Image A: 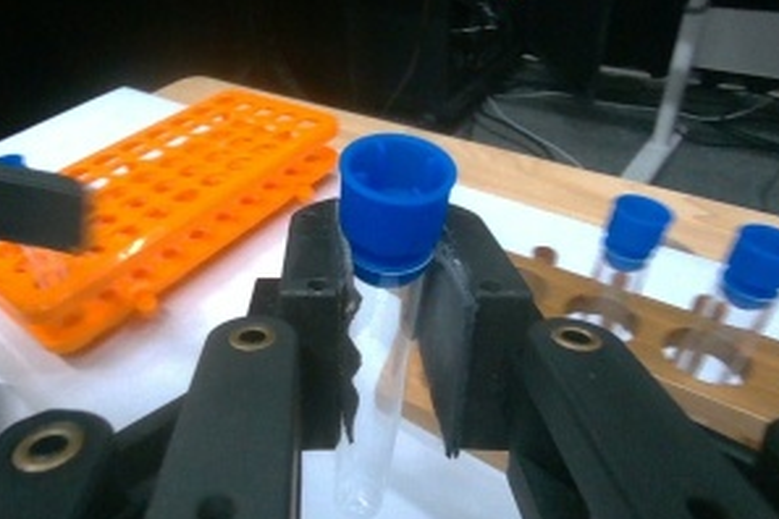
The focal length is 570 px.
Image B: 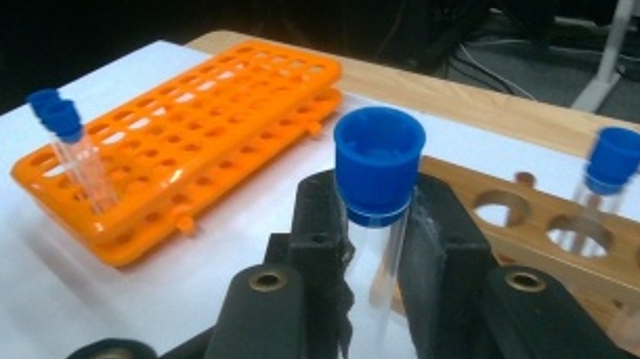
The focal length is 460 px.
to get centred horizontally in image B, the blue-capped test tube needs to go right.
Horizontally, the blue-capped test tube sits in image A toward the right.
